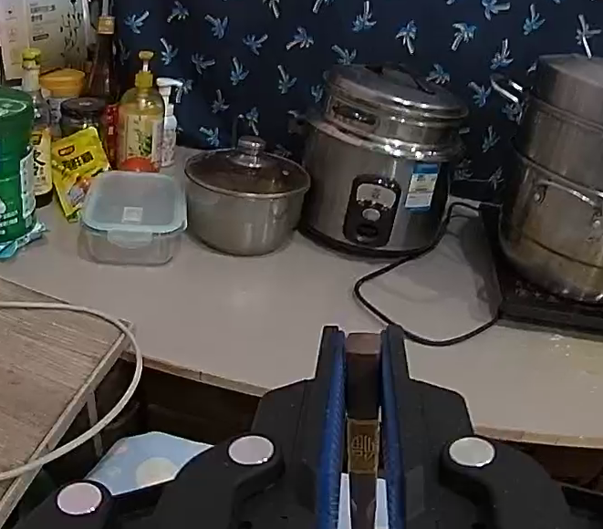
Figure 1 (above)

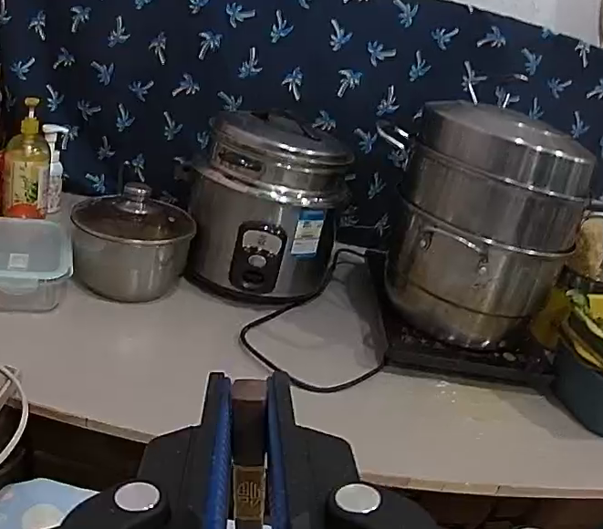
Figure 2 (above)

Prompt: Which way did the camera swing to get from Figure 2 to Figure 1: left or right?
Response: left

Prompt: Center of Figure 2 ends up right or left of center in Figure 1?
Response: right

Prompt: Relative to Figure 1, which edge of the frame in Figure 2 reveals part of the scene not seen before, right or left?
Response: right

